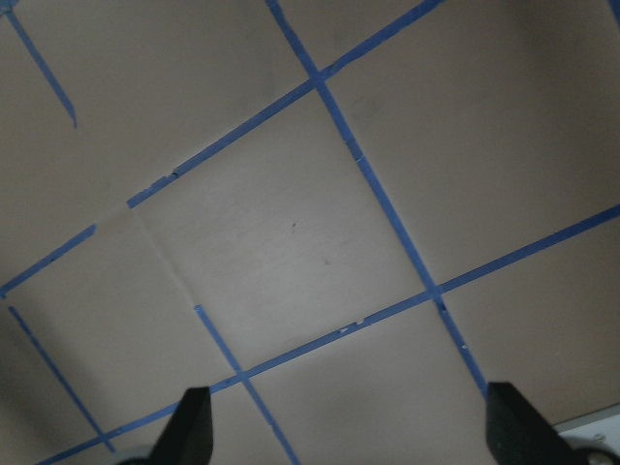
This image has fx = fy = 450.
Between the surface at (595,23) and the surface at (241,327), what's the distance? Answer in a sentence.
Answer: It's about 17.6 inches.
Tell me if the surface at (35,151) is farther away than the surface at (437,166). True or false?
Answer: true
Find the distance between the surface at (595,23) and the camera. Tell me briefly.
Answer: Close to 14.4 inches.
